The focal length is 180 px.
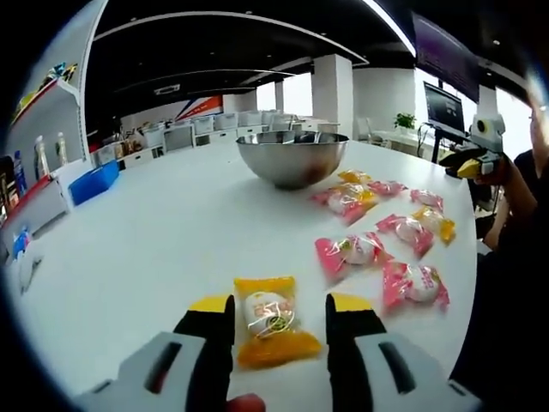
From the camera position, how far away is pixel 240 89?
5.93m

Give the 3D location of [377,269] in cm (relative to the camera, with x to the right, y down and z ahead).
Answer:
(9.2, 5.7, 14.7)

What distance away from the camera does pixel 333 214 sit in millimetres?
239

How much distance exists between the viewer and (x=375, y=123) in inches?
155.46

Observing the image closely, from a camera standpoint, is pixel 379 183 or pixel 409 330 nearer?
pixel 409 330

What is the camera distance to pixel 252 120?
240.7 cm

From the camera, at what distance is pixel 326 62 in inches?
127.28

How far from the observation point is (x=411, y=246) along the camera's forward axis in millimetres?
166

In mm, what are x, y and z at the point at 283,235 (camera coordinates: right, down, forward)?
(3, 30, 203)

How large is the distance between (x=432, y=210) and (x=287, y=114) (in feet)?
9.34

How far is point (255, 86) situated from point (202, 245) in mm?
7297

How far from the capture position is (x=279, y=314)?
0.10 meters

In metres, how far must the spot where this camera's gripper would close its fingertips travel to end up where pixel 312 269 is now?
0.05

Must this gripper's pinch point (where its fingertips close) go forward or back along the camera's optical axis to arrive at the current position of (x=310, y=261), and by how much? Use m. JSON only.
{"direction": "forward", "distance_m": 0.042}

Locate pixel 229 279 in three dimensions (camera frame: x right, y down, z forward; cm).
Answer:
(-4.6, 6.3, 14.9)

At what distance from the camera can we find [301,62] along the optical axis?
388.4 cm

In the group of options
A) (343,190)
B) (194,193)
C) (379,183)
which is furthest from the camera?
(194,193)

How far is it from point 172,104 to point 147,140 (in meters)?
5.37

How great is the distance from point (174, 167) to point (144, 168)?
0.786ft

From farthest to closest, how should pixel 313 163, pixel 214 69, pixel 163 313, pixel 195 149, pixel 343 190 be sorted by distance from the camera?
pixel 214 69
pixel 195 149
pixel 343 190
pixel 313 163
pixel 163 313

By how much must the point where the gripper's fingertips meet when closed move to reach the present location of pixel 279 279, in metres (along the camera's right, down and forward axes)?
(0.001, 0.008, 0.018)

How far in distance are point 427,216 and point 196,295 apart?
0.969 ft

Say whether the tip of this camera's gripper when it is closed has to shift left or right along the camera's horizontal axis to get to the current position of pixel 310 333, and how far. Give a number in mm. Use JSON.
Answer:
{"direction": "right", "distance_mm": 24}

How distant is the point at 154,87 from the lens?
3.73 m

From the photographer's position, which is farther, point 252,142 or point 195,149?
point 195,149

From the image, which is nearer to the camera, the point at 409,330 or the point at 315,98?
the point at 409,330

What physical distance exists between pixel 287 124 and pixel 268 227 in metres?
2.84
